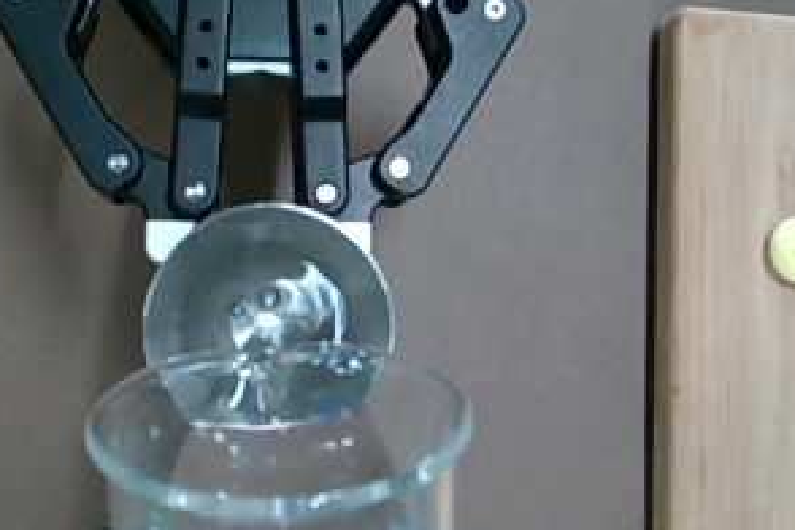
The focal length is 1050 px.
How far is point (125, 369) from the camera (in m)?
0.332
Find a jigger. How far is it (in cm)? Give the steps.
Pixel: (271, 312)
Opposite edges: (148, 287), (380, 273)
Apparent span = sqrt((380 - 148)**2 + (287 - 273)**2) = 232 px
True span ~ 4.7 cm
Distance from the camera = focal length * true span / apparent span = 1050 * 4.7 / 232 = 21.3 cm
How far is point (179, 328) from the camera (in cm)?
21.1
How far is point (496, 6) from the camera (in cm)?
24.2
